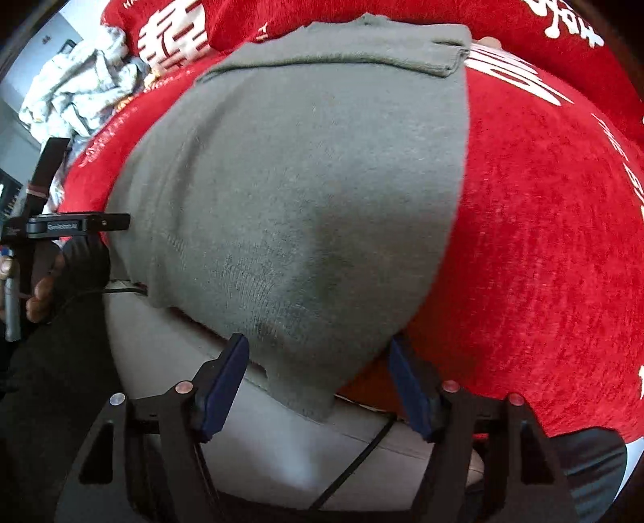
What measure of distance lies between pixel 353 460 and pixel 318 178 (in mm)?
159

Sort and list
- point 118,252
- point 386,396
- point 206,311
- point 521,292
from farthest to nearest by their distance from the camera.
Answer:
point 118,252 > point 206,311 > point 386,396 > point 521,292

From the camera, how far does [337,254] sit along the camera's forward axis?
115mm

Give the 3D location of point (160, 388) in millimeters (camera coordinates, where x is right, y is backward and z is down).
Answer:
(-138, -173, 100)

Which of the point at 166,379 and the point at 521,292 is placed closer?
the point at 521,292

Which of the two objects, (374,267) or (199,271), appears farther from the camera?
(199,271)

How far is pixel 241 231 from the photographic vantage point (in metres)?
0.14

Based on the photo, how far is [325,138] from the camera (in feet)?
0.41

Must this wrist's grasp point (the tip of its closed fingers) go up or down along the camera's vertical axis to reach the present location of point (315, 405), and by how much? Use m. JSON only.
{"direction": "down", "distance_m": 0.040}

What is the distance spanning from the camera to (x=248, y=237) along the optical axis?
13.4cm

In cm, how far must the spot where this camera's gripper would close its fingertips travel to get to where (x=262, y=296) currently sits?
3.9

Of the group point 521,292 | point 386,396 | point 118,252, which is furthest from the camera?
point 118,252

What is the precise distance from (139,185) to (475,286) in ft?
0.95

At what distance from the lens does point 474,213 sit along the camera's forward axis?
106 mm

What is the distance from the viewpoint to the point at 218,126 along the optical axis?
6.54 inches

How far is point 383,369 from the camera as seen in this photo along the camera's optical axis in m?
0.12

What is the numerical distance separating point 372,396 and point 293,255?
0.09 m

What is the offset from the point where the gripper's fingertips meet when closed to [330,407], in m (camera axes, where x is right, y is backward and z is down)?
(0.006, -0.002, 0.040)

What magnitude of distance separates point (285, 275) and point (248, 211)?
4.5 cm

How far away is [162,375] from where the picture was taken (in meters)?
0.18

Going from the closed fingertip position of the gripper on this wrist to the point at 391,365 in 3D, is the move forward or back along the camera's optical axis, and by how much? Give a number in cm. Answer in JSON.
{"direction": "back", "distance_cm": 2.7}

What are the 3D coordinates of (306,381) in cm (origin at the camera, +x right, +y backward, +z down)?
(-0.6, -13.3, 6.0)

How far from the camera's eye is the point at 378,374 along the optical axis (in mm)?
118

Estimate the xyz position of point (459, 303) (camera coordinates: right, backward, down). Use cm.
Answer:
(6.7, -10.6, 1.4)

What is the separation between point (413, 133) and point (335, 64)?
11.7 centimetres

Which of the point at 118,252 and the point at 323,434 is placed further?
the point at 118,252

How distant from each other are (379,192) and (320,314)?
64 mm
